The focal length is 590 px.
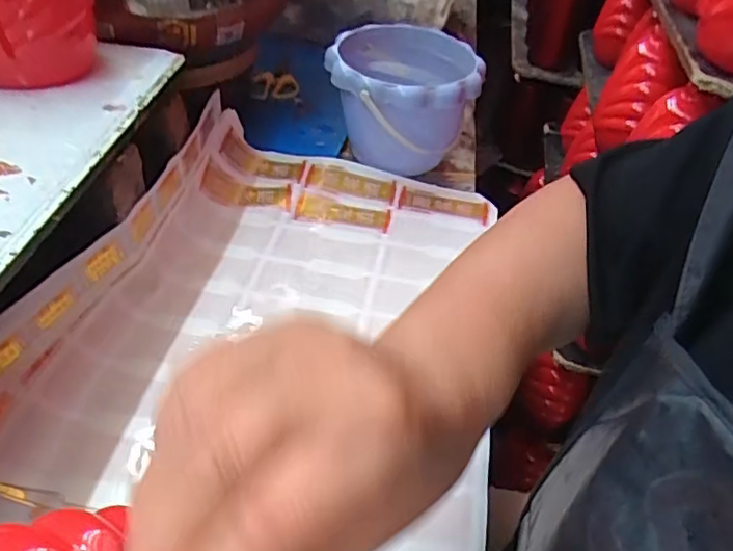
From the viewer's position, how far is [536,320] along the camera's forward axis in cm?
28.5

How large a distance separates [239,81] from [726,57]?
1.584 ft

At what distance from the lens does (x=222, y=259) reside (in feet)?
1.788

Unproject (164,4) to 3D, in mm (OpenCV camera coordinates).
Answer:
(-169, -227, 520)

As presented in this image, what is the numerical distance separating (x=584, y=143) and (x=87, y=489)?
0.873m

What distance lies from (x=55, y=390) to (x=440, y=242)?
1.154ft

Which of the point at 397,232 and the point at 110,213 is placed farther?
the point at 397,232

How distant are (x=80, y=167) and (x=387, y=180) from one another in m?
0.333

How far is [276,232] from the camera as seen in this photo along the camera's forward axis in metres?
0.568

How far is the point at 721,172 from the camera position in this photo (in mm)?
245

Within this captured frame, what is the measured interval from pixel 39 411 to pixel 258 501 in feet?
1.021

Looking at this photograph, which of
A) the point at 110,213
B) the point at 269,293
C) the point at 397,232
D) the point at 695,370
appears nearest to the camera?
the point at 695,370

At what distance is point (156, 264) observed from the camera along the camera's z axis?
49.2 centimetres

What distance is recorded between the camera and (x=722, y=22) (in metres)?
0.441

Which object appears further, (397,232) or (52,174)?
(397,232)

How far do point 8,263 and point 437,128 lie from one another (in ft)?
1.343

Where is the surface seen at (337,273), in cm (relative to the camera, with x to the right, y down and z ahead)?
(-2.6, -0.1, 54.7)

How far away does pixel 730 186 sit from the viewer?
0.768ft

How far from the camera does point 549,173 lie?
1.139m

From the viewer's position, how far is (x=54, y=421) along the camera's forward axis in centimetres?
40.1

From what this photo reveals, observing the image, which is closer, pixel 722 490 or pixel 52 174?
pixel 722 490

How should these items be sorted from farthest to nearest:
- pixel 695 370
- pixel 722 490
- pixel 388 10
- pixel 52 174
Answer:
pixel 388 10, pixel 52 174, pixel 695 370, pixel 722 490

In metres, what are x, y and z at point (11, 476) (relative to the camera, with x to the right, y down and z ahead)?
(-0.214, 0.122, 0.368)
